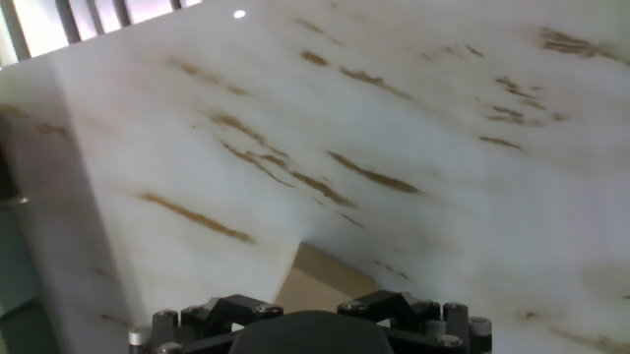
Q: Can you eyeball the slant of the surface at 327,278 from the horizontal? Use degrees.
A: 89
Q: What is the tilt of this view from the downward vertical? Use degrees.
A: 7
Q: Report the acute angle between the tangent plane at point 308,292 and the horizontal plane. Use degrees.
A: 1
